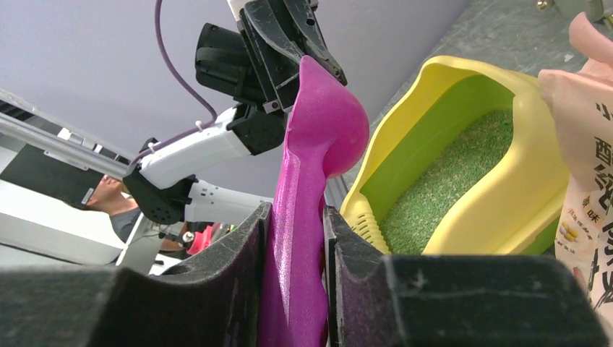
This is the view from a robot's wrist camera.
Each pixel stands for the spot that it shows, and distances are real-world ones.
Query: How far is point (140, 40) from point (137, 36)? No need to be exact.
Result: 1 cm
Query: please estimate depth for point (137, 36)
No need to be exact.
Result: 70 cm
Query: Of the two, point (98, 70) and point (240, 221), which one is farther back?
Result: point (98, 70)
Query: What's the range from the camera to point (315, 35)? No need to be exact.
Result: 26 cm
Query: How far is point (315, 35) from point (240, 221)? No need to be exact.
Result: 38 cm
Query: In this picture, how far from the camera is point (525, 176)? No need to be exact.
Result: 29 cm
Query: What is the Euclidean distance between point (220, 138) and point (98, 70)? No need to be exact.
Result: 53 cm
Query: Give the depth of point (140, 40) relative to the camera. No need to be exact.
Result: 71 cm
